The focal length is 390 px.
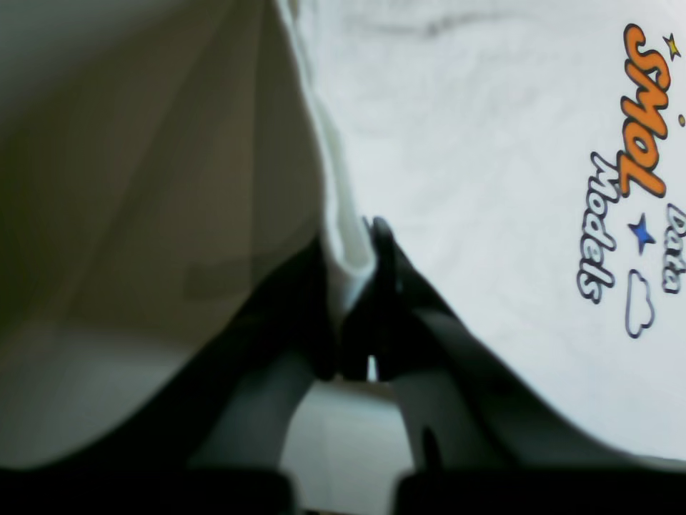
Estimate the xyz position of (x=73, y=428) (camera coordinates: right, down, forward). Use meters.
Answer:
(-0.090, 0.057, 0.130)

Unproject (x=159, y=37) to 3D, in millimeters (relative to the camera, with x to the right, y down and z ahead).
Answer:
(-73, -87, 156)

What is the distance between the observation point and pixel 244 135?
167 millimetres

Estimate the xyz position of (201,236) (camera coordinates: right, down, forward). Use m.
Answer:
(-0.055, -0.008, 0.153)

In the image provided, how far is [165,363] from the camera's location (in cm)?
14.2

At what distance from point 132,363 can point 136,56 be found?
116mm

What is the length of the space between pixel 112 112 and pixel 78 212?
3.9cm

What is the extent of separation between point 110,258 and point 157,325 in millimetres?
29

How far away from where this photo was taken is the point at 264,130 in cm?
17.1

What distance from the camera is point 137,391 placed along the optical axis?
0.138 meters

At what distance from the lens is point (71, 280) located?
13.4cm

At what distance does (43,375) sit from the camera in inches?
5.05

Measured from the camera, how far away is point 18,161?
0.132 metres

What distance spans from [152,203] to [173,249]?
0.019 m

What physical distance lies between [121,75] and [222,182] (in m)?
0.053

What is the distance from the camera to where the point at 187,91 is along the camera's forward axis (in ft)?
0.518

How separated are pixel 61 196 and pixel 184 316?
59 millimetres

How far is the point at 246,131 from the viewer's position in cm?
16.7
